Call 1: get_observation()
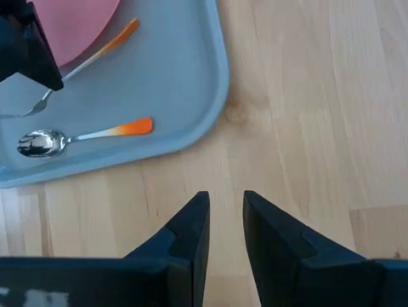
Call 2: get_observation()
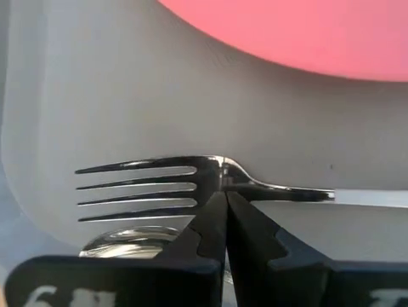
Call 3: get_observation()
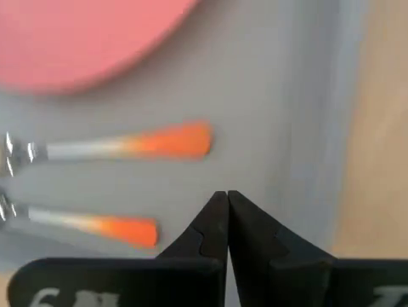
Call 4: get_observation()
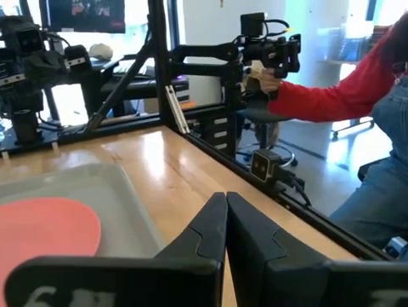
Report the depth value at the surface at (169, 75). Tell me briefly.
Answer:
Its depth is about 30.5 inches.
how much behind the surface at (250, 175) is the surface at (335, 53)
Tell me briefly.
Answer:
Roughly 80.0 inches.
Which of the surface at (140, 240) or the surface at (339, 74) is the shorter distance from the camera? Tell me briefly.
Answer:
The closer one is the surface at (140, 240).
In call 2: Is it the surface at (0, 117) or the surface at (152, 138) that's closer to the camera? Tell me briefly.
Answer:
I'd say the surface at (152, 138).
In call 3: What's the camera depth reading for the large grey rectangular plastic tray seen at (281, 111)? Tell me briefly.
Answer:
I'd say 5.9 inches.
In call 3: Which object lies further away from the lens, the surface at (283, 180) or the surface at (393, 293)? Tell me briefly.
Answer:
The surface at (283, 180), I'd say.
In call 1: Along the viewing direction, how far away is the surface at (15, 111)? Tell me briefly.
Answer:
13.9 inches from the camera.
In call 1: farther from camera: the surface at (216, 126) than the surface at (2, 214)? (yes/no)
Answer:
No.
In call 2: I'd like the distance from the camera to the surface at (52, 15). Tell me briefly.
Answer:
I'd estimate 5.0 inches.
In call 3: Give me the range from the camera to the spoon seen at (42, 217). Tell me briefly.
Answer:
I'd say 7.3 inches.
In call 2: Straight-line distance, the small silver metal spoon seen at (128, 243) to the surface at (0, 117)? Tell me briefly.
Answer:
That's roughly 3.8 inches.
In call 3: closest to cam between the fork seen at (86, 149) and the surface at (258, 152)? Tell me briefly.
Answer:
The surface at (258, 152), I think.
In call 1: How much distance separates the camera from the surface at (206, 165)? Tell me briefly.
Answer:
Roughly 10.6 inches from the viewpoint.
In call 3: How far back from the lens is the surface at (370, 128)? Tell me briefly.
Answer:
Maybe 5.7 inches.
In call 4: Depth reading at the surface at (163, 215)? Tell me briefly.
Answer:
It's about 16.3 inches away.
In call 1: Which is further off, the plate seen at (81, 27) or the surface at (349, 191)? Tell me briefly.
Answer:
The plate seen at (81, 27).
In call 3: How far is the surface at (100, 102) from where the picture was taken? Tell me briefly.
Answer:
Roughly 7.1 inches.
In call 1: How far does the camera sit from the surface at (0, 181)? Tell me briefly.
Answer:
Roughly 13.5 inches from the viewpoint.
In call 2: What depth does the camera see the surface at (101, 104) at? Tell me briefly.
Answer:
Its depth is about 5.0 inches.
